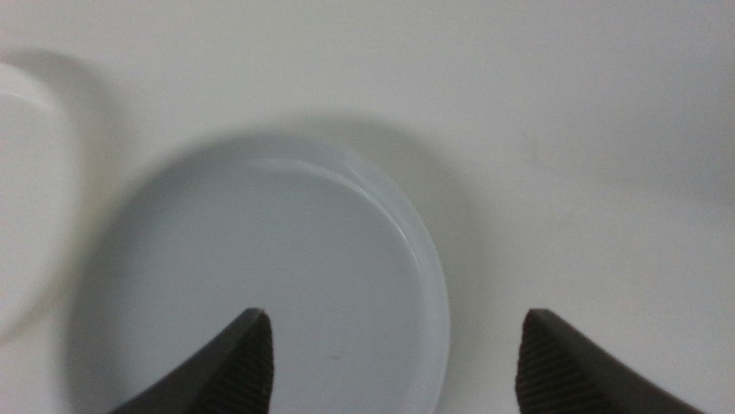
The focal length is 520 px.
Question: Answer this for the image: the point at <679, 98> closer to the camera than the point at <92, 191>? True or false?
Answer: True.

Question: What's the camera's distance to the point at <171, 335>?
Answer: 10.0 inches.

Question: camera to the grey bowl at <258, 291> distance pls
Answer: 9.9 inches.

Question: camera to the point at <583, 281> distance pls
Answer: 8.9 inches.

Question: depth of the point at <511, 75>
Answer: 10.3 inches.

